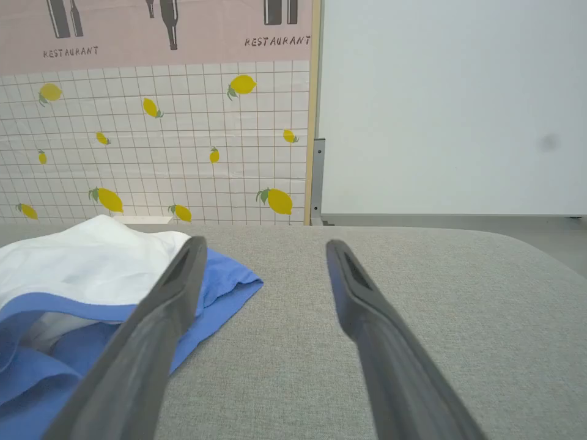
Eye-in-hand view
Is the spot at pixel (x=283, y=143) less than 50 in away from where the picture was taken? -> yep
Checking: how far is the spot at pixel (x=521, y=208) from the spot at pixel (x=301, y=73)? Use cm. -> about 95.2 cm
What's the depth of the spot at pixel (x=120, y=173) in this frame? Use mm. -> about 935 mm
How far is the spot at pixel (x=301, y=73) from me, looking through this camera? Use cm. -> about 82.6 cm
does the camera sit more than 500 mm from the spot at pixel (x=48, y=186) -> yep
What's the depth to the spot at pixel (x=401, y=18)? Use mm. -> about 913 mm
